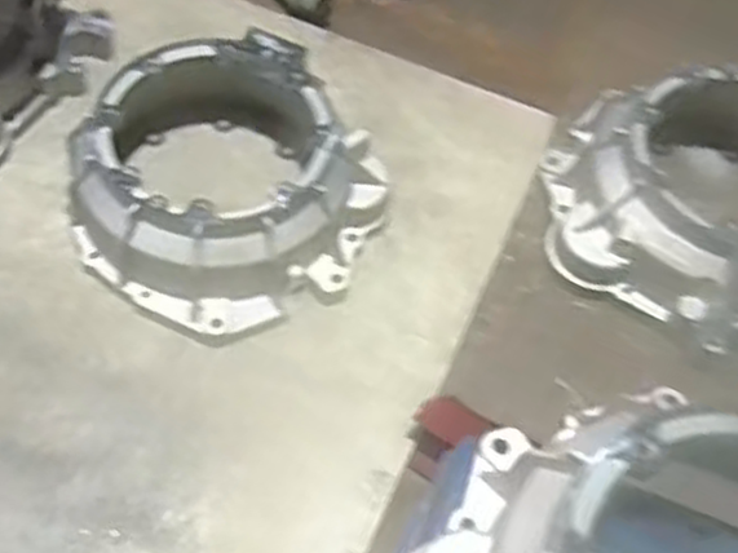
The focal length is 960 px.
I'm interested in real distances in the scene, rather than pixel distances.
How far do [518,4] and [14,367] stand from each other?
2.552 ft

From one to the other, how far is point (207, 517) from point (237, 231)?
265 mm

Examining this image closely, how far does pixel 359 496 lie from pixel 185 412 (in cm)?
18.4

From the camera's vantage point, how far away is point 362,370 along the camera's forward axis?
37.69 inches

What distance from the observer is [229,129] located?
3.684 ft

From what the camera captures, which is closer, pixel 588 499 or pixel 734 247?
pixel 588 499

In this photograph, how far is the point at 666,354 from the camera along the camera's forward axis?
99.7 cm

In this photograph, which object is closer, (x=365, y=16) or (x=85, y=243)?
(x=85, y=243)

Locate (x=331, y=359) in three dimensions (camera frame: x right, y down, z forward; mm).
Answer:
(-38, 83, 958)

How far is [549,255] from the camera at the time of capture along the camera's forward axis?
41.46 inches

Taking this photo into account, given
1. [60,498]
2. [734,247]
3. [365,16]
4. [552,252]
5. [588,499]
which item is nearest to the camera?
[588,499]

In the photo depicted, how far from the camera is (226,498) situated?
87.9cm

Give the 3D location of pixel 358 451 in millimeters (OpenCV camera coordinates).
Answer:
(-10, 165, 909)

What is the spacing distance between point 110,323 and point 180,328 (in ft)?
0.24

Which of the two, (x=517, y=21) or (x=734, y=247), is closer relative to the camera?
(x=734, y=247)

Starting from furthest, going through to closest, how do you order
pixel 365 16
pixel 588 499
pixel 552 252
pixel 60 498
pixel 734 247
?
pixel 365 16
pixel 552 252
pixel 734 247
pixel 60 498
pixel 588 499

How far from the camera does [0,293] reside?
96.3 cm

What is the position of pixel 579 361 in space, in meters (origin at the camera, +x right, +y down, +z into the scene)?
(0.210, 0.085, 0.994)

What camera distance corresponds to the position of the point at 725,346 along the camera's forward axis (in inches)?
38.32

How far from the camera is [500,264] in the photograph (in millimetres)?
1056

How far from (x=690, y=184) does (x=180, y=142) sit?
0.57 m

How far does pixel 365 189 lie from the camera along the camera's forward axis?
39.65 inches
